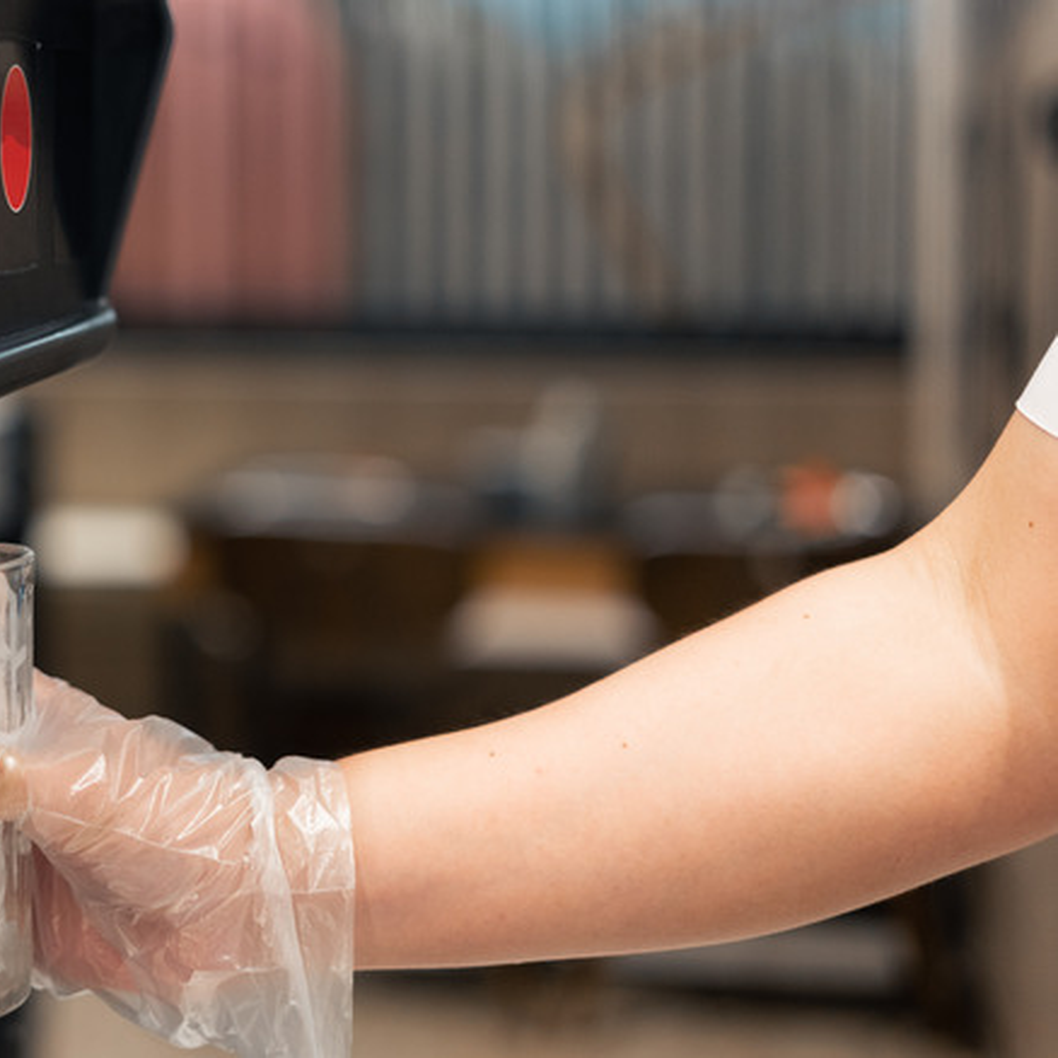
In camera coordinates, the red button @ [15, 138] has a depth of 0.91 metres.
